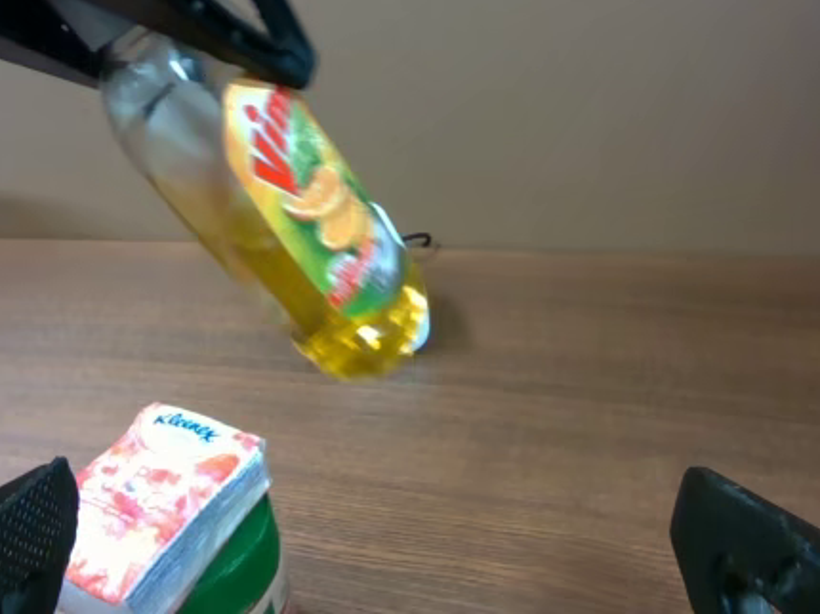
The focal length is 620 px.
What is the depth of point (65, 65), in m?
0.181
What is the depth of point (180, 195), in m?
0.186
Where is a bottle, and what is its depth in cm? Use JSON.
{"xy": [218, 134], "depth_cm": 17.6}
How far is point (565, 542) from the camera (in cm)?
30.8
